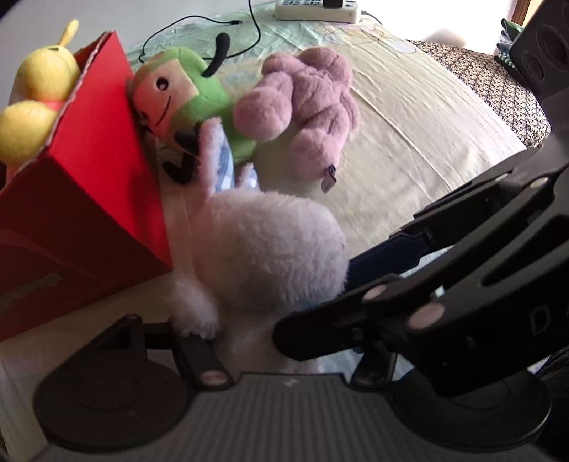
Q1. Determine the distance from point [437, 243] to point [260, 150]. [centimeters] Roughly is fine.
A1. 16

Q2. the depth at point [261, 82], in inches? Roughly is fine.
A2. 7

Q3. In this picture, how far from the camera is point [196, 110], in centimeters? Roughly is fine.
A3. 17

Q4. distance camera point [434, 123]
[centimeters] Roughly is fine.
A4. 23

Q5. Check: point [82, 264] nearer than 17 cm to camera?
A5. yes

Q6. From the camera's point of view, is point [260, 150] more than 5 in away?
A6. yes

